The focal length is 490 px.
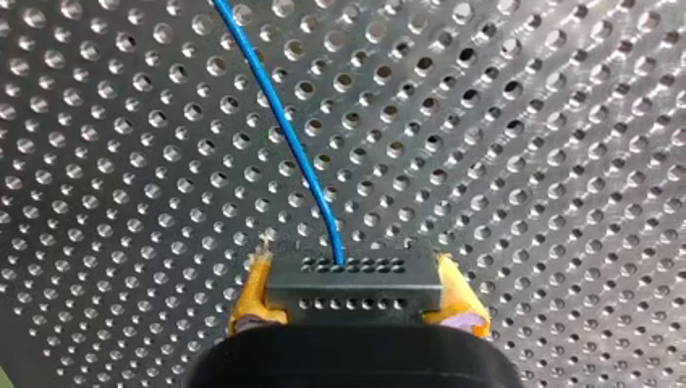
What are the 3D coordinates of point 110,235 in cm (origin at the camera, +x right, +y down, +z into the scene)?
(-14.3, 1.7, 29.9)

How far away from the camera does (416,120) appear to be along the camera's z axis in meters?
0.25

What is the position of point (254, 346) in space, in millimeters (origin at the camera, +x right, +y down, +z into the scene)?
(-15, 23, 82)

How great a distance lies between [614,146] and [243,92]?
7.52 inches

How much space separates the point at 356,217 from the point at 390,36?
0.332ft

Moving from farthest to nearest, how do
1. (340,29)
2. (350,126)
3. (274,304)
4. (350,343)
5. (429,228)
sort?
(429,228) → (350,126) → (340,29) → (274,304) → (350,343)

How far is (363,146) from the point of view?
0.847 ft

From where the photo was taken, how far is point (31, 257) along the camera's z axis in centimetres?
31.0

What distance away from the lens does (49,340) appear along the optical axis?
1.141 ft

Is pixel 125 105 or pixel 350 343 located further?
pixel 125 105

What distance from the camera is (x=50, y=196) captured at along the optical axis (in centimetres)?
28.6

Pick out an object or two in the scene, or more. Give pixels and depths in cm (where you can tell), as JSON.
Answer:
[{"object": "blue cable", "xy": [287, 131]}, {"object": "black connector", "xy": [353, 280], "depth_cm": 11.5}]

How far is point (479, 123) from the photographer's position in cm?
24.8

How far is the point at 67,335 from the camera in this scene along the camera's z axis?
34.3 cm

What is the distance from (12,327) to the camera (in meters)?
0.34

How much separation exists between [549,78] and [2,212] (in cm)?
31.9

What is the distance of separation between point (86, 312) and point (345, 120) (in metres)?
0.23
